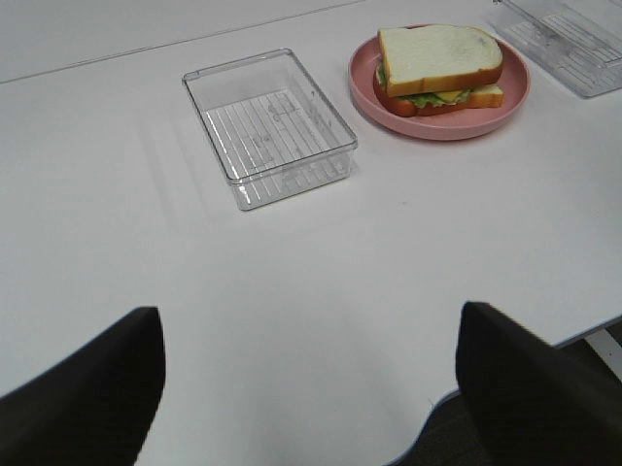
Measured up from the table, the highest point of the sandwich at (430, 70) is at 0.056m.
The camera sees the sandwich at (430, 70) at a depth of 0.528m.
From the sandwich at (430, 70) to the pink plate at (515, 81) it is 0.114m.
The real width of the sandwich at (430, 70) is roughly 0.141m.
